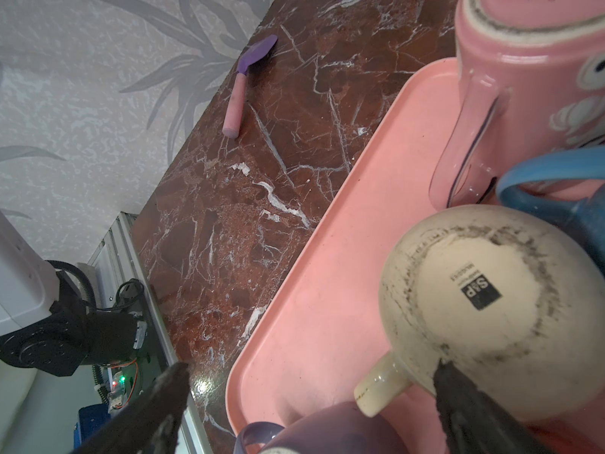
[request] If you measured from the camera, would the cream mug @ (497, 307) or the spot at pixel (461, 125) be closer?
[reply] Of the cream mug @ (497, 307) and the spot at pixel (461, 125), the camera is closer to the cream mug @ (497, 307).
[request] I'm wondering how far the purple spatula @ (235, 106) is from the upside-down pink mug @ (544, 78). (Unit: millimetres)
[reply] Taking depth into account, the upside-down pink mug @ (544, 78) and the purple spatula @ (235, 106) are 392 millimeters apart.
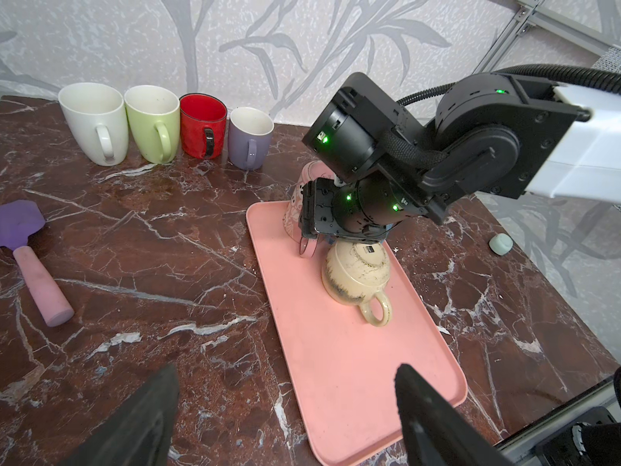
[request] If you measured from the camera, would the upside-down pink mug @ (292, 202) or the pink tray @ (354, 383) be closer?
[reply] Of the upside-down pink mug @ (292, 202) and the pink tray @ (354, 383), the camera is closer to the pink tray.
[request] I'm wondering how far the pink tray @ (354, 383) is from the upside-down pink mug @ (292, 202). (Unit: millimetres)
[reply] Taking depth into account, the upside-down pink mug @ (292, 202) and the pink tray @ (354, 383) are 272 millimeters apart.
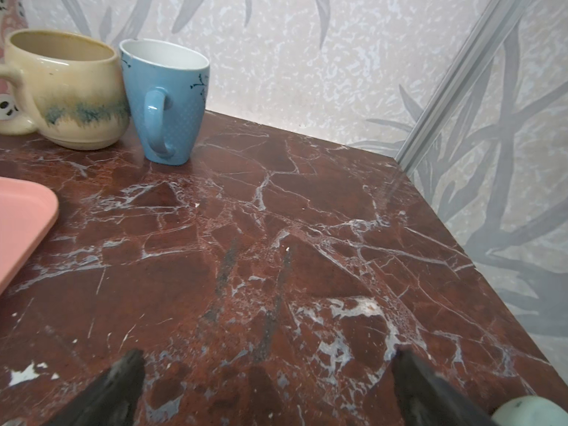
[request] If you measured from the camera, would the spot at pixel (301, 133) or the spot at pixel (352, 12) be closer?
[reply] Of the spot at pixel (301, 133) and the spot at pixel (352, 12), the camera is closer to the spot at pixel (352, 12).
[request] I'm wondering how far the spot at pixel (4, 157) is from the spot at pixel (181, 355). (Unit: millimetres)
[reply] Taking depth into account, the spot at pixel (181, 355) and the spot at pixel (4, 157) are 253 millimeters apart.
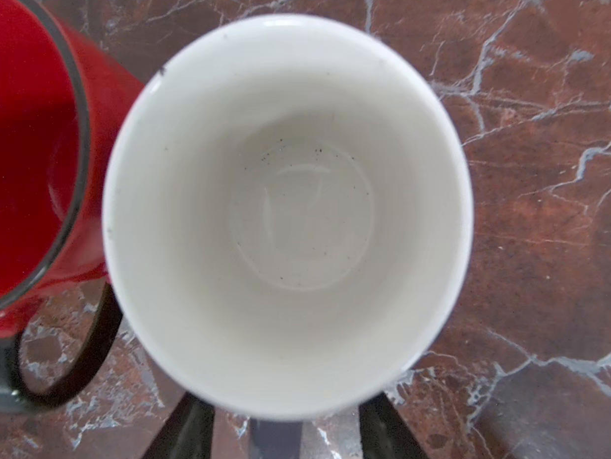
[request] If you measured from the camera, would the spot at pixel (607, 39) or the spot at pixel (273, 29) be closer?
[reply] Of the spot at pixel (607, 39) and the spot at pixel (273, 29), the camera is closer to the spot at pixel (273, 29).
[request] I'm wondering how far the spot at pixel (443, 25) is from the spot at pixel (607, 39). (Unit: millimetres)
[reply] Taking depth into account, the spot at pixel (607, 39) and the spot at pixel (443, 25) are 71 millimeters apart.
